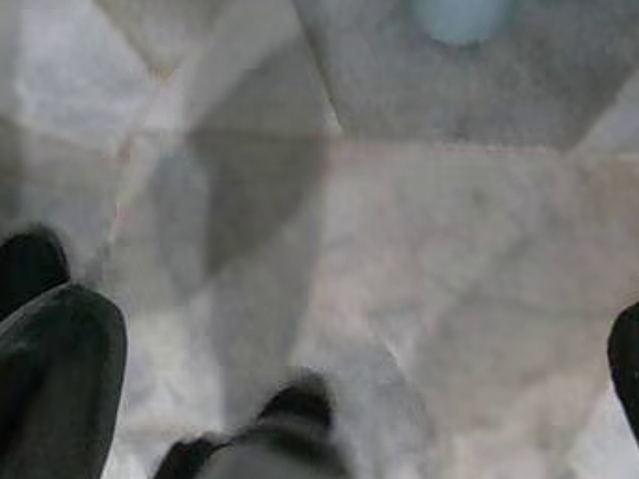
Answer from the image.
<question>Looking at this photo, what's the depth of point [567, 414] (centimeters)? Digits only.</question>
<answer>61.6</answer>
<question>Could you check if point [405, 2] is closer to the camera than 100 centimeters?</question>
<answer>yes</answer>
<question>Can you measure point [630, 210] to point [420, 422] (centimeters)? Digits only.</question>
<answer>24.3</answer>
